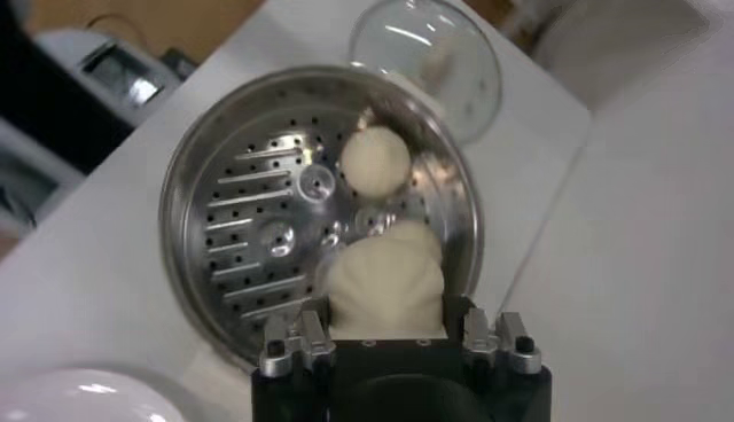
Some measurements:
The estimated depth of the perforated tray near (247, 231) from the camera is 0.39 m.
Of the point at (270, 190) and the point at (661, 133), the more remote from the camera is the point at (661, 133).
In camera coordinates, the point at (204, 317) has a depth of 0.34 m.
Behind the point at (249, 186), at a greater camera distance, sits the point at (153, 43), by 0.87 m.
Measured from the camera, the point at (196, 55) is 1.29 m away.
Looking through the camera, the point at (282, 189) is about 0.41 m away.
